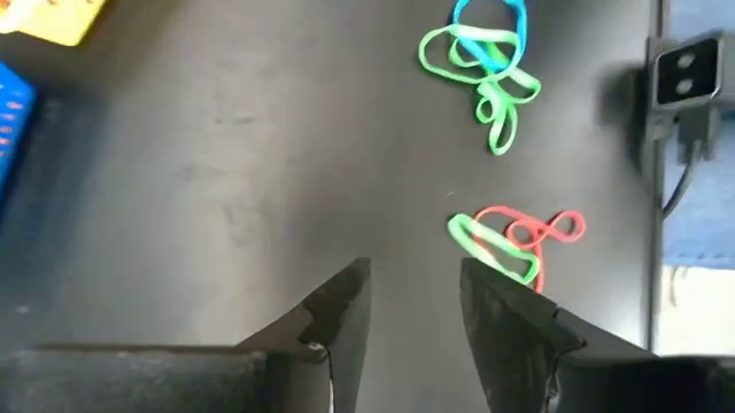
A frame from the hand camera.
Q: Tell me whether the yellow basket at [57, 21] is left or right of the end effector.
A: Left.
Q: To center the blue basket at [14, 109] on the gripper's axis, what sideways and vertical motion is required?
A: 207 mm left, 38 mm up.
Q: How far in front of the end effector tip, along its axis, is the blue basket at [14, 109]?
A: Around 112 mm.
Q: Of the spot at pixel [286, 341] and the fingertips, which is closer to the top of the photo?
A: The fingertips.
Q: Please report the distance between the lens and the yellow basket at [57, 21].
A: Around 197 mm.
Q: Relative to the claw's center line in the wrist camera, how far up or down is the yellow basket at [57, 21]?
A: 83 mm up.
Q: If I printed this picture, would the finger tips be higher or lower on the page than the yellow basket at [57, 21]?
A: Lower.
